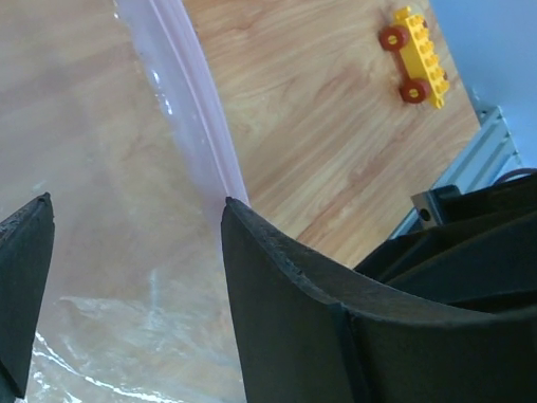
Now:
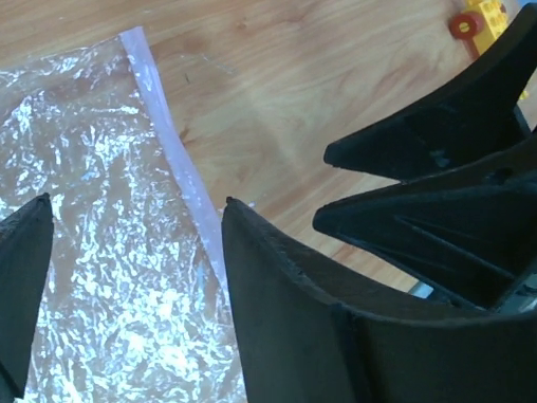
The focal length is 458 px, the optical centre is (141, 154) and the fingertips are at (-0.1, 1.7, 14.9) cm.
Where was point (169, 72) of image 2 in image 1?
[123, 77]
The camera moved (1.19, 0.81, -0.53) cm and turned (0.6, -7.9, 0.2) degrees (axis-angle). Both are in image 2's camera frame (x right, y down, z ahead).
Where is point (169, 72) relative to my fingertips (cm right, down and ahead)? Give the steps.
Match in image 1: (123, 77)
Lens distortion: small
With the camera's turn undone = (123, 77) rotated by (-0.6, 7.9, -0.2) degrees = (186, 82)
Disparity in x = 186 - 169 = 17 px
Pixels from centre = 186 - 141 = 45 px
Depth = (focal length · move right - pixels from centre · move ahead) / disparity = (458 · 1.19 - 45 · (-0.53)) / 17 = (545.02 - (-23.85)) / 17 = 568.87 / 17 = 33.5 cm
Right of the camera = (x - centre x) · depth / focal length = (169 - 141) · 33.5 / 458 = 2.0 cm
Down from the camera = (y - centre y) · depth / focal length = (72 - 154) · 33.5 / 458 = -6.0 cm
Offset = (right, down, depth) - fingertips = (2.0, -6.0, 33.5) - (-0.1, 1.7, 14.9) = (2.1, -7.7, 18.6) cm
Would closing now pinch that exact spot? no
